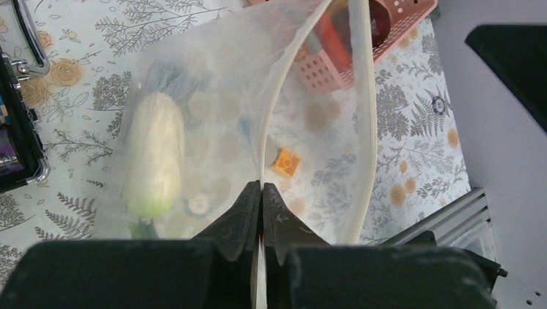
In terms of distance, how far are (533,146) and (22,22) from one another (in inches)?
32.61

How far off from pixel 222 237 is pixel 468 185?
75.0 centimetres

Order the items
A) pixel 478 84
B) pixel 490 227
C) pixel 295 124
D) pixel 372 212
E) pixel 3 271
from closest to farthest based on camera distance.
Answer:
pixel 3 271, pixel 295 124, pixel 372 212, pixel 478 84, pixel 490 227

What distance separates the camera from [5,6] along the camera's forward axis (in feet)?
0.99

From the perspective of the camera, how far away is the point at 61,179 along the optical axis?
0.32m

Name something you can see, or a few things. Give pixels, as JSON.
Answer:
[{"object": "zipper", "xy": [267, 117]}]

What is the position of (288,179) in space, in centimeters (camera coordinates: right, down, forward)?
(2.1, 3.6, 45.8)

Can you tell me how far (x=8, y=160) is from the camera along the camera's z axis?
261 millimetres

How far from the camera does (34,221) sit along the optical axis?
303mm

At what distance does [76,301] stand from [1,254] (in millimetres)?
362

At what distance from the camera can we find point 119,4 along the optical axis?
14.07 inches

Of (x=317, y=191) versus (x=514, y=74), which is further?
(x=317, y=191)

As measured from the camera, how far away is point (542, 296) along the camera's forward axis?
398mm

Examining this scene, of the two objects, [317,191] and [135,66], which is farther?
[317,191]

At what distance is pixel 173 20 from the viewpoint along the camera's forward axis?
38.9 centimetres

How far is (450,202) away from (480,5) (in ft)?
1.32

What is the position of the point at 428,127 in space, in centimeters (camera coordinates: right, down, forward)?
(31.1, -5.4, 63.3)

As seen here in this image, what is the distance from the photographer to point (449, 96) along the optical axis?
70.1cm
